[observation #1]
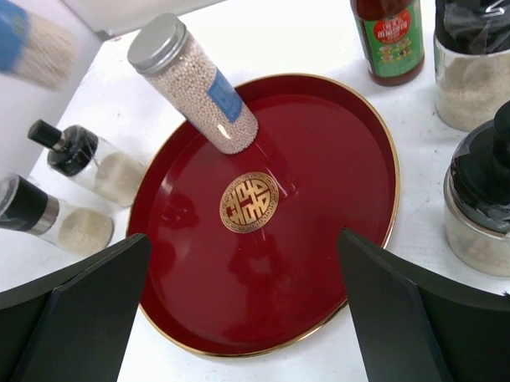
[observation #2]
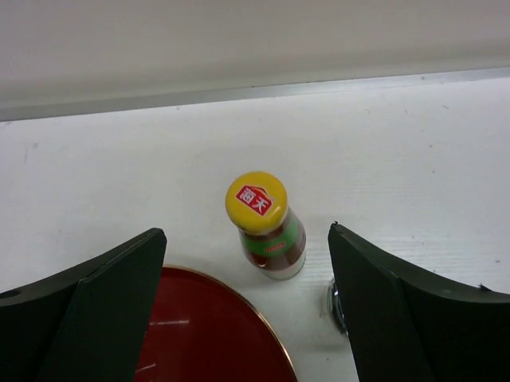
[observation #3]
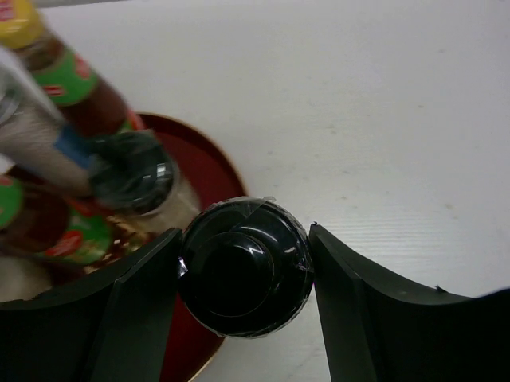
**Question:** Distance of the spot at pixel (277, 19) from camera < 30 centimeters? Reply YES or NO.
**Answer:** NO

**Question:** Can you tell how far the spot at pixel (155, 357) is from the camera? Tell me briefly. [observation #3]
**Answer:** 10.6 centimeters, roughly.

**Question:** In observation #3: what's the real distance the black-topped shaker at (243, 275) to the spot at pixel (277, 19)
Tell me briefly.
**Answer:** Straight line: 41.2 centimeters.

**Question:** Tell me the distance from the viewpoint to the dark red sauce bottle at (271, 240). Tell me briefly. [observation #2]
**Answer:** About 18.9 centimeters.

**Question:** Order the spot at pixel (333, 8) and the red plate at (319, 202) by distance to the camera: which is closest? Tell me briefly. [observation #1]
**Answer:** Closer: the red plate at (319, 202)

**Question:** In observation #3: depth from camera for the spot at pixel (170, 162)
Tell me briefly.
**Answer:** I'd say 24.1 centimeters.

